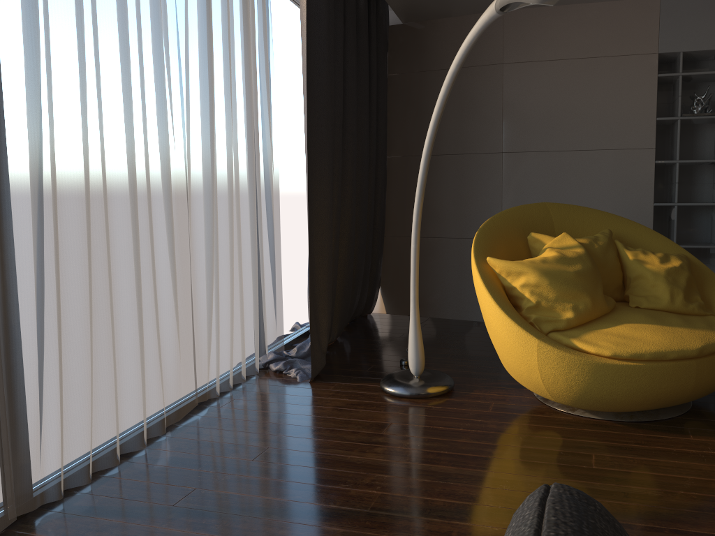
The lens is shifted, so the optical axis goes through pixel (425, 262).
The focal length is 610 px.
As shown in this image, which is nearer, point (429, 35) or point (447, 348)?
point (447, 348)

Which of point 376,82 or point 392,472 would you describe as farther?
point 376,82

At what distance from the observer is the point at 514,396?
321 centimetres

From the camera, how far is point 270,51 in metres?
3.80

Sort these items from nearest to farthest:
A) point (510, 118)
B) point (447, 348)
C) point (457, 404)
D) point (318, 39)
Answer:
point (457, 404) < point (318, 39) < point (447, 348) < point (510, 118)

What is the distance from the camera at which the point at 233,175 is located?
11.0 feet

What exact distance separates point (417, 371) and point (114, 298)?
155 centimetres

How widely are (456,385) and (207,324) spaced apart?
1352 mm

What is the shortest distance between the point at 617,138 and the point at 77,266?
3.82 meters

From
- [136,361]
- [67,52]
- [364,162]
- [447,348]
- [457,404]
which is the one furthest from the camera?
[364,162]

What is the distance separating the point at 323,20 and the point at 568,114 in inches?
82.7

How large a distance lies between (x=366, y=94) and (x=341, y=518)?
3257mm

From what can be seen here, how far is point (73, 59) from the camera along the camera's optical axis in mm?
2123

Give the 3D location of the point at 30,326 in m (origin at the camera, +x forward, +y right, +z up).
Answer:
(1.95, -1.25, -0.20)

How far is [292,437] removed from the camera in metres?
2.68

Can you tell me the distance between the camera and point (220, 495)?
84.8 inches

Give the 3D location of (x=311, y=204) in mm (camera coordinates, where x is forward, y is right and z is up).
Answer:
(3573, -659, 332)

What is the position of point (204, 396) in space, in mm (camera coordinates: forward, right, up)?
(3052, -1098, -667)

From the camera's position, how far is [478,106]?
498cm

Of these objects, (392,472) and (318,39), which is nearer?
(392,472)

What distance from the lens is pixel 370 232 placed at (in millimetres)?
4920

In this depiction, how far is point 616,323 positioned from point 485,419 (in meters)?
0.77

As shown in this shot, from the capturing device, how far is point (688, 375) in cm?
270
